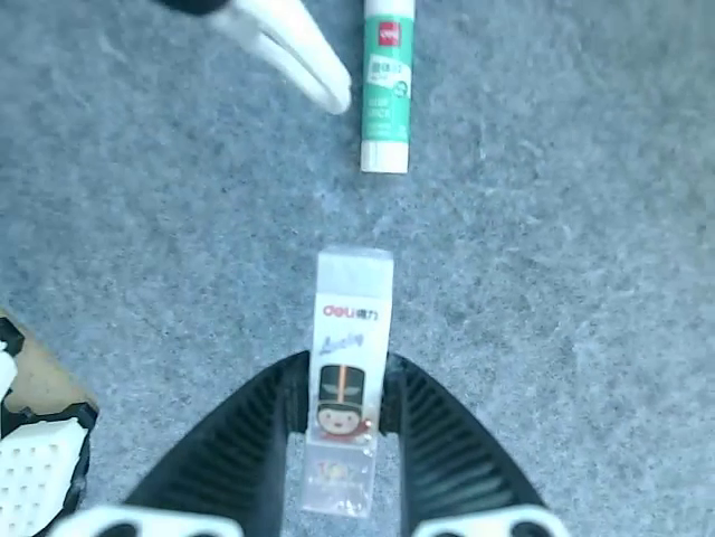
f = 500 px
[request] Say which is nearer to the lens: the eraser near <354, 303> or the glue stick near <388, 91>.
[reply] the eraser
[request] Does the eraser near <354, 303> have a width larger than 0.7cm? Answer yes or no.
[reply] yes
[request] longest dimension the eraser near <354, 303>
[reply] around 6.7cm
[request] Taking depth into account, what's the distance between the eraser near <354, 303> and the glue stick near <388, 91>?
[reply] around 12.1cm
